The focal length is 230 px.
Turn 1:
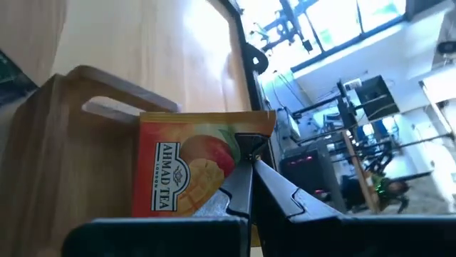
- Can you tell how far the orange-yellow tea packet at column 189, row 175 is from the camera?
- 0.1 m.
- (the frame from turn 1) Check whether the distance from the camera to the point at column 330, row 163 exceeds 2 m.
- Yes.
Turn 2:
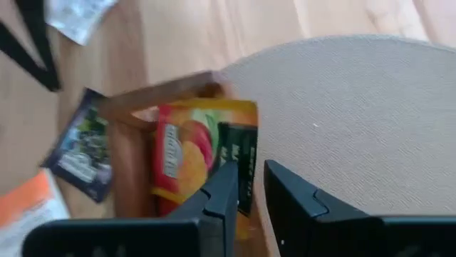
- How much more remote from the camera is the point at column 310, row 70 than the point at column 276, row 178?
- 0.1 m.
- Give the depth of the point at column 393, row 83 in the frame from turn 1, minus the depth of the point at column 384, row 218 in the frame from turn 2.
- 4.3 m.
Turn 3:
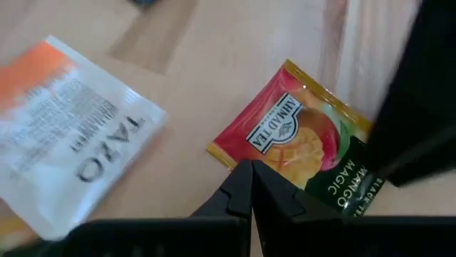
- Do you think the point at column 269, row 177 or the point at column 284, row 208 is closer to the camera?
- The point at column 284, row 208.
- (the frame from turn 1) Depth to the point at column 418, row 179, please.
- 3.2 m.
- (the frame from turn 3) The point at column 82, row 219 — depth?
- 0.1 m.
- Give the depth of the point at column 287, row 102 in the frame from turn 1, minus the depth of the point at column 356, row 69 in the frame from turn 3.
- 3.7 m.
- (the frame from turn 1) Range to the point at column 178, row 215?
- 0.1 m.
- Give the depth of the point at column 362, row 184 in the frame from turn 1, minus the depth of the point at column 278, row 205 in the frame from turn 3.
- 2.5 m.
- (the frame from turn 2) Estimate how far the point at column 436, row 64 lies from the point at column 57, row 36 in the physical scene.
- 0.3 m.
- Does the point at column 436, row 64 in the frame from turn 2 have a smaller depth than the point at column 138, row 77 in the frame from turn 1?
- Yes.
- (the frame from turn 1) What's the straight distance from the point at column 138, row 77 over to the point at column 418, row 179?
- 4.0 m.
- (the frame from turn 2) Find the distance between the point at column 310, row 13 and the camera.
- 0.2 m.
